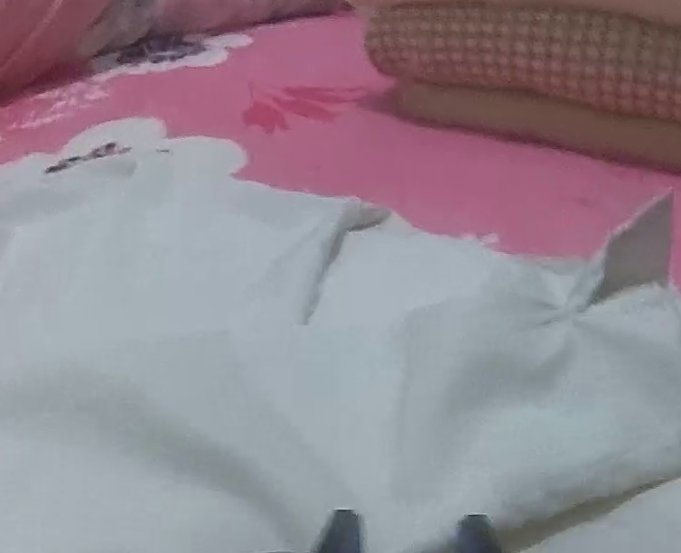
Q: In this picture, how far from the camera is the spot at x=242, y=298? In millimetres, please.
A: about 285 mm
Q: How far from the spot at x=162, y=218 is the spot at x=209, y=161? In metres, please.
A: about 0.118 m
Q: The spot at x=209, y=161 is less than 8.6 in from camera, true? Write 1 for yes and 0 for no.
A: 0
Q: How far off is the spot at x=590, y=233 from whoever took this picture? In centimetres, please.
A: about 34.2 cm
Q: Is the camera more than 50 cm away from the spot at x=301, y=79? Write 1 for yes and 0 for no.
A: 1
